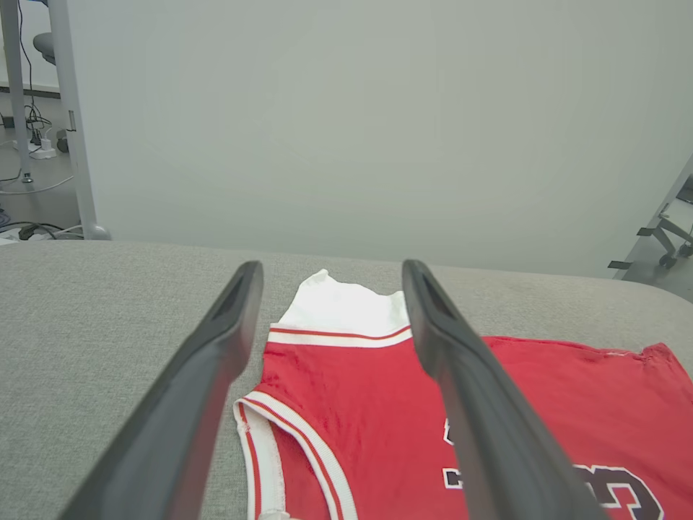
[request] depth of the point at <215, 120>
Use inches. Format: JSON
[reply] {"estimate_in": 22.5}
[request] Of the garment at <375, 404> and the point at <380, 83>, is the latter farther from the camera? Format: JSON
[reply] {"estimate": true}
[request] What distance separates the point at <365, 470> from the camera (inches)? Format: JSON
[reply] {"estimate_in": 9.3}
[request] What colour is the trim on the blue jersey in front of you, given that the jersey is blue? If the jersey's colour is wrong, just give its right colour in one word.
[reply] Red
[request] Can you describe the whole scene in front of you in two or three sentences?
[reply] A piece of clothing with striped trim and partly visible lettering lies on a grey, fabric-like surface, with my two dark gripper fingers reaching in above it. A plain pale panel stands behind the surface. Some cables are visible on the floor at the far left.
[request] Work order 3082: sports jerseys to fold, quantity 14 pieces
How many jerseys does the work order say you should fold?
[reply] 14 pieces
